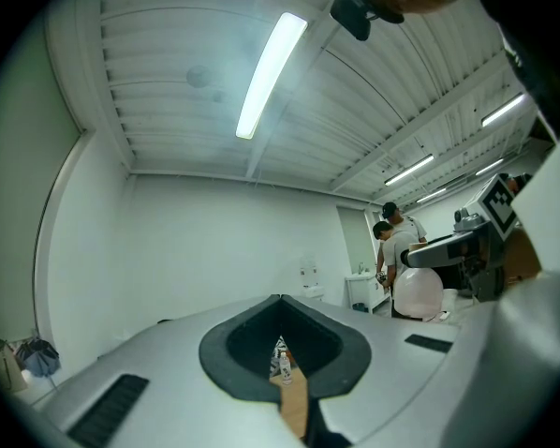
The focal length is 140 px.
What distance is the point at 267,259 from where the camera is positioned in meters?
2.17

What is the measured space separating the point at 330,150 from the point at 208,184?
2108 millimetres

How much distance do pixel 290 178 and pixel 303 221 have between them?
0.88m

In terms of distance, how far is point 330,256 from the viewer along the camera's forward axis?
2719 mm

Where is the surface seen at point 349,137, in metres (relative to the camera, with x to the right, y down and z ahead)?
(1.083, -1.347, 1.882)

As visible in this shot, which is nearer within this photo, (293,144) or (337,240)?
(293,144)

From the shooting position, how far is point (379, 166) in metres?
2.60

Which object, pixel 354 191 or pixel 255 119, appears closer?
pixel 255 119

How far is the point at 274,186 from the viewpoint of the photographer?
8.904 ft

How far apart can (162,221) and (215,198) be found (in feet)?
2.88

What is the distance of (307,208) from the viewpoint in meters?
2.87

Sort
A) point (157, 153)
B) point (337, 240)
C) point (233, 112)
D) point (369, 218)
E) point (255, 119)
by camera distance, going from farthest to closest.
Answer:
point (369, 218) > point (337, 240) > point (157, 153) > point (233, 112) > point (255, 119)

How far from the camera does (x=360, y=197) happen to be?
3617 mm

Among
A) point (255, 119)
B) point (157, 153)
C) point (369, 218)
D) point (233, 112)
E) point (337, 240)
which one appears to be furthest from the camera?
point (369, 218)

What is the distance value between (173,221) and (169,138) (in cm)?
116.7

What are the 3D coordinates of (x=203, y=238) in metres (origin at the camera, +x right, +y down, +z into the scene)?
(-1.086, 0.207, 1.872)

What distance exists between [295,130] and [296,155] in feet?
1.63

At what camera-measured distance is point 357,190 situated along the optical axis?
362.8cm

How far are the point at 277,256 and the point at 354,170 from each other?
2.22 metres

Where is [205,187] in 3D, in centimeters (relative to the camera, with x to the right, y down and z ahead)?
(-121.4, -59.1, 212.5)

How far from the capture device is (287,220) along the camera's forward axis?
256.2 centimetres

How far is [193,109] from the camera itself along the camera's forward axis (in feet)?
3.92

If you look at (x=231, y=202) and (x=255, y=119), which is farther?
(x=231, y=202)
